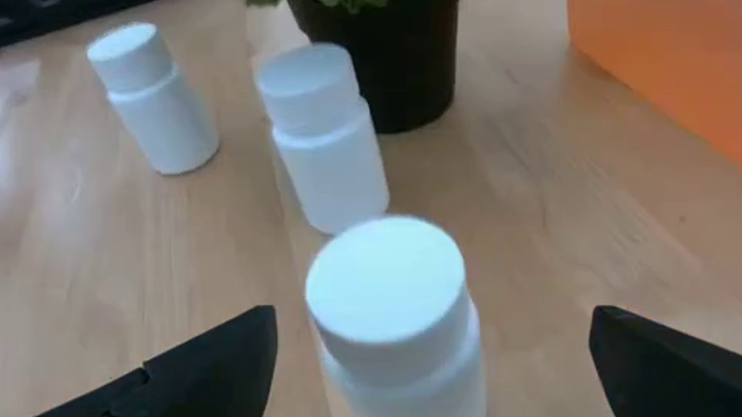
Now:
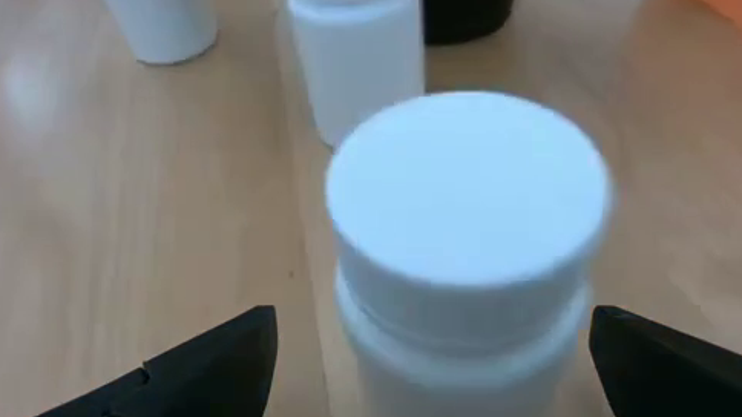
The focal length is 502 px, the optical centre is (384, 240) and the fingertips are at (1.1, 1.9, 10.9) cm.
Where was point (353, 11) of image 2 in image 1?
[320, 138]
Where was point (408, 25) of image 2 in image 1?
[364, 141]
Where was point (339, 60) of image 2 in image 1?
[316, 173]
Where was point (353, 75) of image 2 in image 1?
[328, 182]
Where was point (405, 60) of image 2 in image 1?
[367, 166]
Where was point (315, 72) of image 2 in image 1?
[299, 181]
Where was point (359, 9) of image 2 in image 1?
[324, 137]
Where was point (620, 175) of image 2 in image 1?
[541, 225]
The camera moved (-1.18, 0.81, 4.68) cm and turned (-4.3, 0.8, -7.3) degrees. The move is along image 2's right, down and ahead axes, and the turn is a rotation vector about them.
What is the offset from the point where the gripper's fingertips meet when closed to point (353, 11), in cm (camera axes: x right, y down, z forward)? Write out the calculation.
In image 1: (320, 138)
Lens distortion: small
Corrected for the turn = (320, 138) rotated by (4.3, -0.8, 7.3) degrees = (328, 90)
Parallax in y = 90 - 11 = 79 px
Pixels from centre = 90 - 240 = -150 px
Depth = (focal length * move down - pixels from centre * move ahead) / parallax = (502 * 0.81 - (-150) * 4.68) / 79 = (406.62 - (-702)) / 79 = 1108.62 / 79 = 14.0 cm
Right of the camera = (x - centre x) * depth / focal length = (353 - 384) * 14.0 / 502 = -0.9 cm
Down from the camera = (y - centre y) * depth / focal length = (11 - 240) * 14.0 / 502 = -6.4 cm
Offset = (right, down, depth) - fingertips = (-0.9, -6.4, 14.0) - (1.1, 1.9, 10.9) = (-2.0, -8.3, 3.1) cm
Between the fingers? no
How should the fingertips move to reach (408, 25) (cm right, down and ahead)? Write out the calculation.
In image 1: (364, 141)
Lens distortion: small
Corrected for the turn = (364, 141) rotated by (4.3, -0.8, 7.3) degrees = (372, 99)
Parallax in y = 99 - 25 = 74 px
Pixels from centre = 99 - 240 = -141 px
Depth = (focal length * move down - pixels from centre * move ahead) / parallax = (502 * 0.81 - (-141) * 4.68) / 74 = (406.62 - (-659.88)) / 74 = 1066.5 / 74 = 14.4 cm
Right of the camera = (x - centre x) * depth / focal length = (408 - 384) * 14.4 / 502 = 0.7 cm
Down from the camera = (y - centre y) * depth / focal length = (25 - 240) * 14.4 / 502 = -6.2 cm
Offset = (right, down, depth) - fingertips = (0.7, -6.2, 14.4) - (1.1, 1.9, 10.9) = (-0.4, -8.1, 3.5) cm
Between the fingers? no
